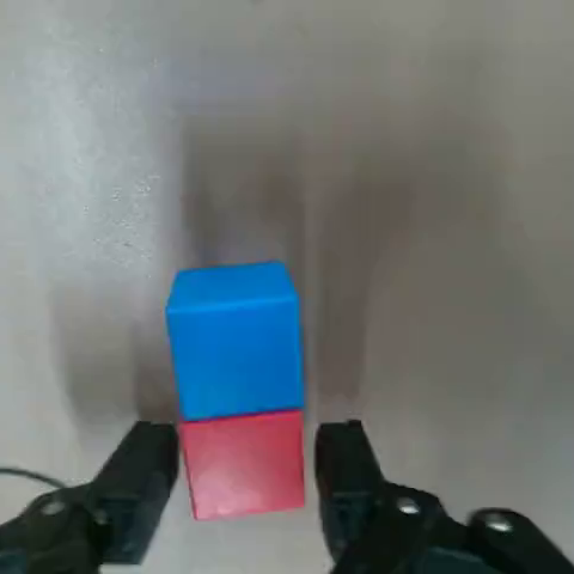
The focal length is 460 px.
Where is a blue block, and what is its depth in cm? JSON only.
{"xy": [231, 316], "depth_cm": 12.1}
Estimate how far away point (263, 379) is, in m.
0.128
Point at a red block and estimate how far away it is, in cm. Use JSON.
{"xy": [244, 460], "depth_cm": 13.3}
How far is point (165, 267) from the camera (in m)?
0.151
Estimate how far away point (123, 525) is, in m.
0.103
